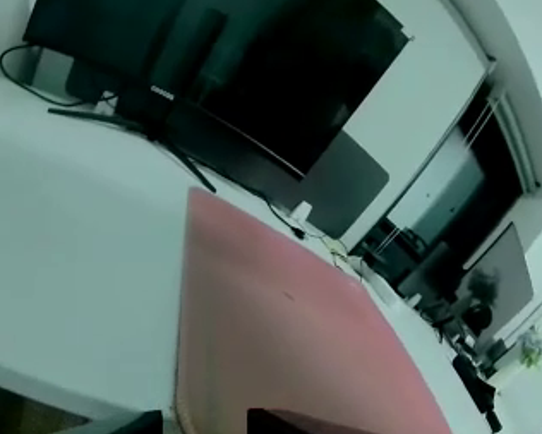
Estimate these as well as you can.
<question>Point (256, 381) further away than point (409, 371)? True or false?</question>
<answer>False</answer>
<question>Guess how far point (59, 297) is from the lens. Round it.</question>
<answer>Somewhere near 0.11m.</answer>
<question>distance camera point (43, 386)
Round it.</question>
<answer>0.07m or so.</answer>
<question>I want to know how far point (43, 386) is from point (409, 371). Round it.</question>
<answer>Straight line: 0.49m.</answer>
